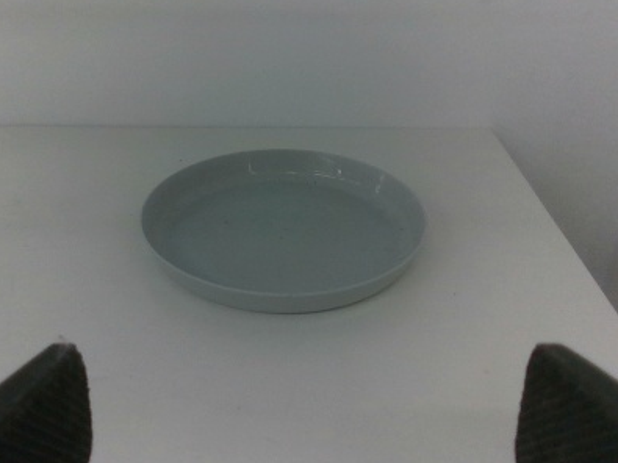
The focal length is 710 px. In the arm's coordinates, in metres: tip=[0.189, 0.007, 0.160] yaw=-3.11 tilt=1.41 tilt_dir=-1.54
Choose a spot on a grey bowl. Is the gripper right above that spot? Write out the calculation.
Grey bowl: at (283, 227)
Going straight down, the gripper lands: below the image
Error right in the image ≈ 0.007 m
Error up in the image ≈ 0.328 m
Image right, in the arm's axes = (cos(yaw), sin(yaw)) = (cos(-3.11), sin(-3.11)) = (-1.000, -0.032)
Image up, in the arm's axes = (-sin(yaw), cos(yaw)) = (0.032, -1.000)
Move = error right × image right + error up × image up = 0.007 × (-1.000, -0.032) + 0.328 × (0.032, -1.000) = (0.003, -0.328) m
Target = tip + move = (0.189, 0.007) + (0.003, -0.328) = (0.192, -0.321) m
Distance to move = √(0.003² + (-0.328)²) = 0.328 m
Lined up (within 0.02 m)? 0.328 ≥ 0.02, so no
